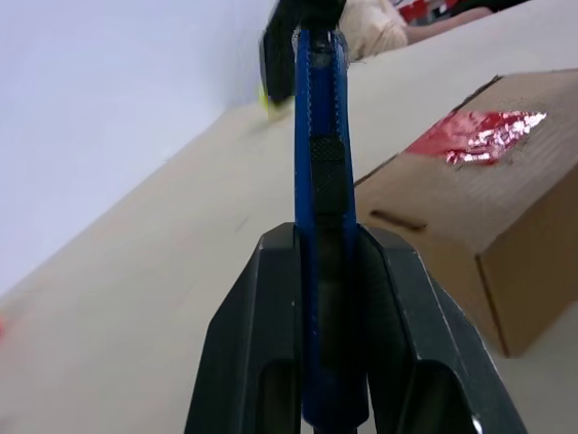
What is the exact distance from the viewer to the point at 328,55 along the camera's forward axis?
0.376 ft

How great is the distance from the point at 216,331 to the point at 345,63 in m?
0.088

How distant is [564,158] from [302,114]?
0.377 ft

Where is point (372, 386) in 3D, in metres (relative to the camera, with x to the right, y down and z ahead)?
(0.015, 0.030, 0.071)

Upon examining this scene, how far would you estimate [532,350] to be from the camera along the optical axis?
0.516ft

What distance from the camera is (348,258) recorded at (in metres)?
0.084

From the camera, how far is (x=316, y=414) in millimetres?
76

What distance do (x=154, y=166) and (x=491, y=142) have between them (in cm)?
68.2

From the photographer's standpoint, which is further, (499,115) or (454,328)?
(499,115)

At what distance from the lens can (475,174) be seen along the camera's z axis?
17.2cm

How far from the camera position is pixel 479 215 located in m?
0.150

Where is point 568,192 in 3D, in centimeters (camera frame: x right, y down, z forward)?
(10.5, -0.9, 14.8)

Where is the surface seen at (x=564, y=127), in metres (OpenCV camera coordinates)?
(0.119, -0.039, 0.171)

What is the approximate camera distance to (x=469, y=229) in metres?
0.146

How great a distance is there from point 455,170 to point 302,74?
0.101m

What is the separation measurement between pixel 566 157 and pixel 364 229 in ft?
0.380

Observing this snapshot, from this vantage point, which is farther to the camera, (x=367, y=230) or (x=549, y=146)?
(x=549, y=146)

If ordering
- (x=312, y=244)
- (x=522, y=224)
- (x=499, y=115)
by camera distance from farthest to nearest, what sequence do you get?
(x=499, y=115)
(x=522, y=224)
(x=312, y=244)

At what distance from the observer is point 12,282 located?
59.0 centimetres

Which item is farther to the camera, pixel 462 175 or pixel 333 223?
pixel 462 175

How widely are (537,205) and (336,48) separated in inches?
3.60

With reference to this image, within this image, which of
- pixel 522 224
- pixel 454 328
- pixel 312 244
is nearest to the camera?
pixel 454 328

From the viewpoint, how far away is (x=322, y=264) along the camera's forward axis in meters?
0.083
